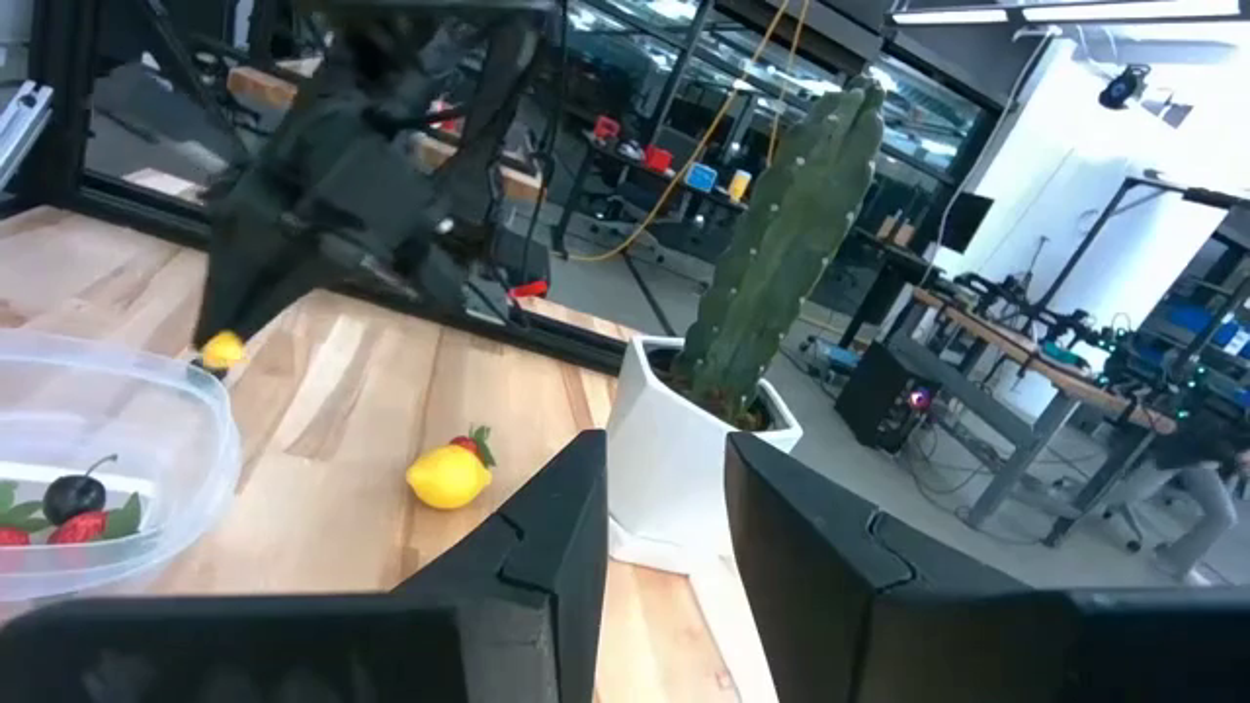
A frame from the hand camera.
### If this photo were mirrored left-to-right, would the red strawberry at (81, 530) then appear to the left of the yellow lemon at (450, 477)?
No.

### When passing the yellow lemon over to the red strawberry at (81, 530), does the object travel rightward in the photo?
No.

### Pulled directly away from the camera, would the red strawberry at (81, 530) lead the way ahead of the yellow lemon?
No.

